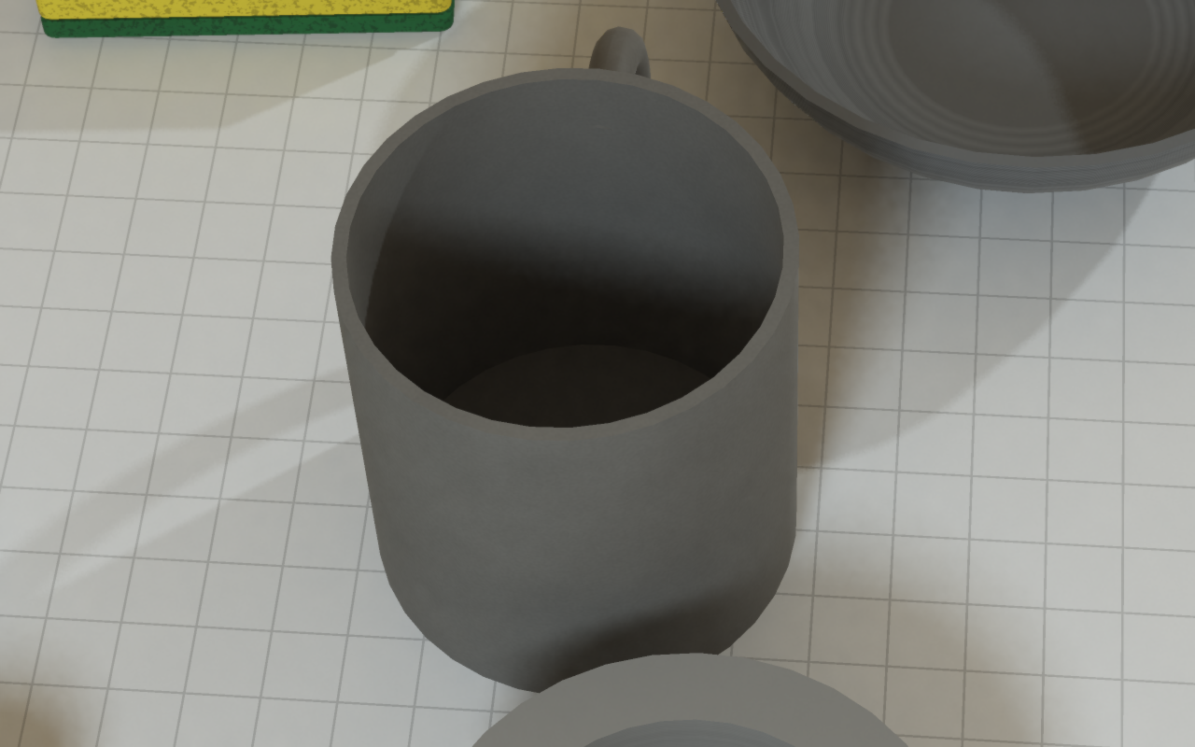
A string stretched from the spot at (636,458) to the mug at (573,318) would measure 11 centimeters.
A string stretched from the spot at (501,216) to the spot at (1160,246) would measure 16 centimeters.
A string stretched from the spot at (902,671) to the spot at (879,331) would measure 9 centimeters.
